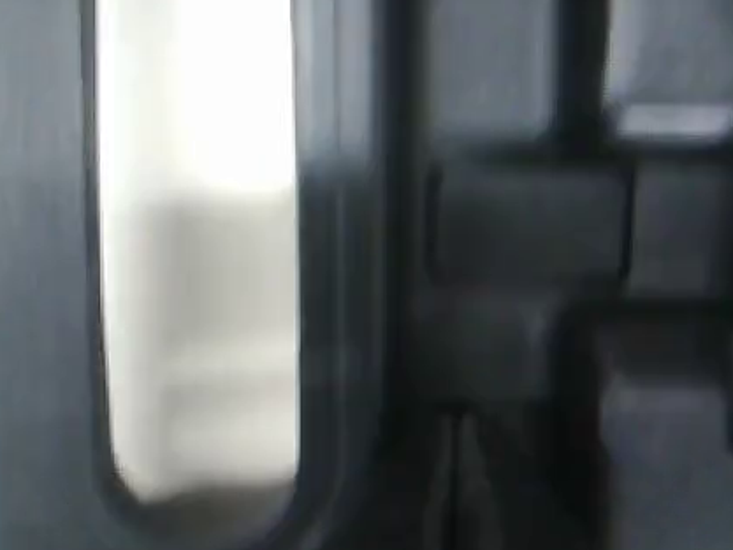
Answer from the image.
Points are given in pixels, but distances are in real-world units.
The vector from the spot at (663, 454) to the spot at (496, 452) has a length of 2.4 centimetres.
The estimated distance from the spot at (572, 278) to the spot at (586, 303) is 0.4 centimetres.
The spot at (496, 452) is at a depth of 10.2 centimetres.
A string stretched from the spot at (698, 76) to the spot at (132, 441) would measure 8.9 centimetres.
